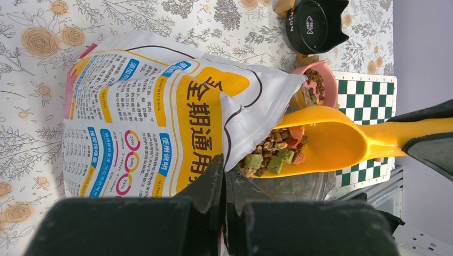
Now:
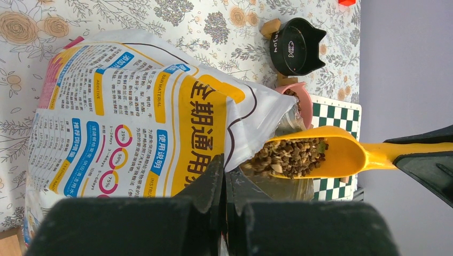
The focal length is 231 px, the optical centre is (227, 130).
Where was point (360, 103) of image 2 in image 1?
[395, 74]
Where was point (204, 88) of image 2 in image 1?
[198, 89]
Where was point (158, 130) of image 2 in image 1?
[160, 134]
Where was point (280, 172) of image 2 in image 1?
moved
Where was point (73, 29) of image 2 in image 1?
[88, 36]
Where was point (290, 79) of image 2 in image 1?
[310, 57]
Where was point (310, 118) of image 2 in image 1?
[335, 96]
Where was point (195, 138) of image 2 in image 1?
[195, 139]
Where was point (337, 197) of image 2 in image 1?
[372, 176]
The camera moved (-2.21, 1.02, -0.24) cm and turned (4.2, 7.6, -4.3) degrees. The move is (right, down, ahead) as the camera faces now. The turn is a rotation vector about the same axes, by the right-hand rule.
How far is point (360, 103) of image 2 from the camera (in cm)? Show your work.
Match in image 1: (395, 74)
Lens distortion: small
Without the rotation = (395, 74) rotated by (-4.2, -7.6, 4.3) degrees = (353, 106)
Parallax in x = 353 - 360 = -7 px, too small to triangulate
Depth ≈ 80.1 cm
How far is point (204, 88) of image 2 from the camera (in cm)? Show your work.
Match in image 1: (198, 89)
Lens distortion: small
Without the rotation = (198, 89) rotated by (-4.2, -7.6, 4.3) degrees = (169, 102)
Parallax in x = 169 - 204 = -35 px
Pixels from centre = 169 - 227 = -58 px
Depth = (focal length * move right - pixels from centre * move ahead) / parallax = (231 * (-2.21) - (-58) * (-0.24)) / (-35) = (-510.51 - 13.92) / (-35) = -524.43 / (-35) = 15.0 cm
